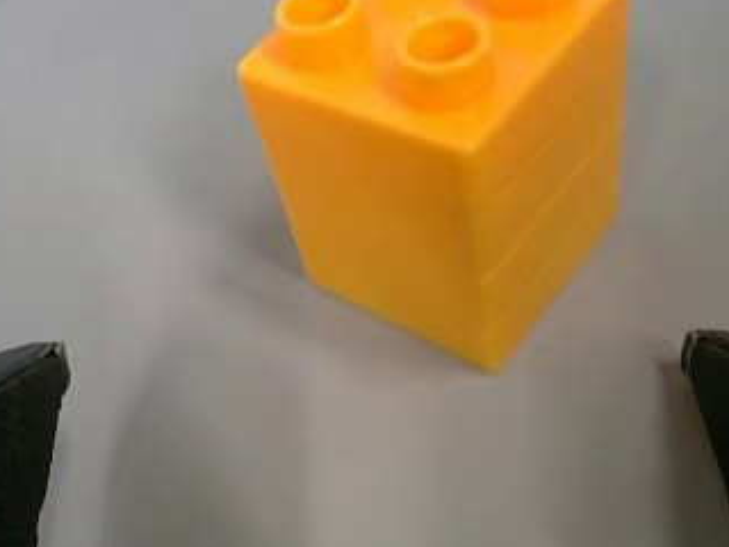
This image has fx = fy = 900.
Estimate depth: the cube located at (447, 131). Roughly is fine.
0.08 m.

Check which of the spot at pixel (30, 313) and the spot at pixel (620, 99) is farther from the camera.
The spot at pixel (30, 313).

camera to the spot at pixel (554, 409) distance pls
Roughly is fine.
0.10 m.

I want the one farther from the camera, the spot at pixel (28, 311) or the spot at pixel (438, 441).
The spot at pixel (28, 311).

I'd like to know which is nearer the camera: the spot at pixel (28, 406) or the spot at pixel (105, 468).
The spot at pixel (28, 406).

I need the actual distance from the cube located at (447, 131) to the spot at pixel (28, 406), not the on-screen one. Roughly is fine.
0.05 m.

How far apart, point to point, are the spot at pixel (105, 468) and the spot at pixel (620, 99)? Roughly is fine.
0.07 m.

